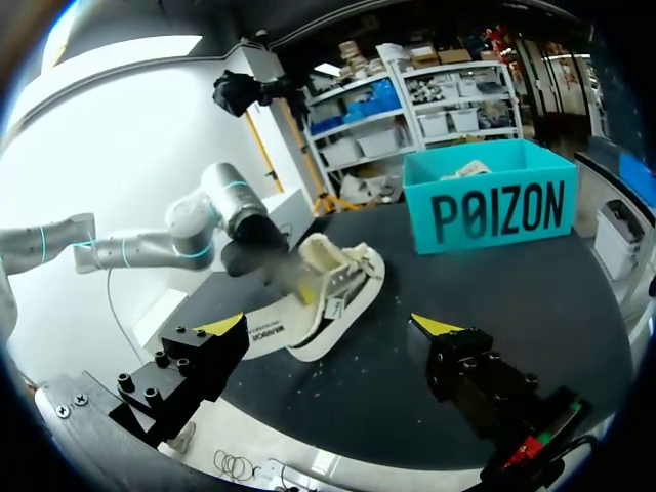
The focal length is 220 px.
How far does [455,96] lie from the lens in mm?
1500

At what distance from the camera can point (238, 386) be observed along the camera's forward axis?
0.301 m

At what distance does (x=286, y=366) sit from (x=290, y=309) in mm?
105

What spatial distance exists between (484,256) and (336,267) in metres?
0.293

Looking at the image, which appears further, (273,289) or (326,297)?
(273,289)

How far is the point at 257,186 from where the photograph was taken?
2.132 m

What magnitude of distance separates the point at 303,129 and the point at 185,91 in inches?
54.22

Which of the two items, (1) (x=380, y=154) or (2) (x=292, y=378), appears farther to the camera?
(1) (x=380, y=154)

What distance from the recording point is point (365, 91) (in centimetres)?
204.1

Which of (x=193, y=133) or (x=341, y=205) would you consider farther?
(x=341, y=205)

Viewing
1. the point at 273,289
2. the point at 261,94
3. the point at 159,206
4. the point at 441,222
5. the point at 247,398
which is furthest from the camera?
the point at 261,94

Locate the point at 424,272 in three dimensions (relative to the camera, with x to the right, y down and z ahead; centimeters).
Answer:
(18.3, 5.5, 38.9)

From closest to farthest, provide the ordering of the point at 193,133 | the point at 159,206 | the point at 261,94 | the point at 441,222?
the point at 441,222
the point at 159,206
the point at 193,133
the point at 261,94

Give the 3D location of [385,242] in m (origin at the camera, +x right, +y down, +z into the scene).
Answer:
(0.139, -0.003, 0.529)

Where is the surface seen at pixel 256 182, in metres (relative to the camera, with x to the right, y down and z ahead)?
(-0.769, -0.635, 2.115)

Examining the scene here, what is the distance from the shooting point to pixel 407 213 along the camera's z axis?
608 millimetres

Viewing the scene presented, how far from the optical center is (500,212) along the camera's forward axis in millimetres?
312

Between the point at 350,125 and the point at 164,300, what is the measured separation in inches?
92.65

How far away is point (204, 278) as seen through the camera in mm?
1557

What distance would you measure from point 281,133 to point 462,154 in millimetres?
2179

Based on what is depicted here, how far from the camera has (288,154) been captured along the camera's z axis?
231.9 cm

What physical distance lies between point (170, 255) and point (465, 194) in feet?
1.857

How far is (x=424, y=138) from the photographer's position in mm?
1865
